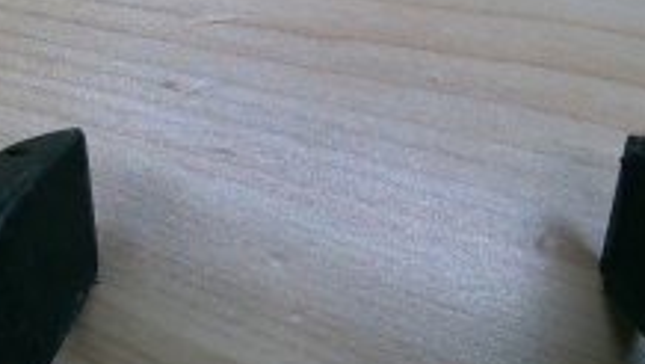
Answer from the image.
(1) Could you work out the distance between point (x=211, y=226) and point (x=273, y=31), in millimetres?
Solution: 40 millimetres.
(2) Could you work out the distance between point (x=66, y=187) and point (x=451, y=282), in millimetres?
Solution: 59 millimetres.
(3) Could you work out the distance between point (x=149, y=321) and point (x=374, y=318), in millimetres?
Solution: 34 millimetres.
(4) Point (x=451, y=282) — depth, in millimetres?
Solution: 102 millimetres.
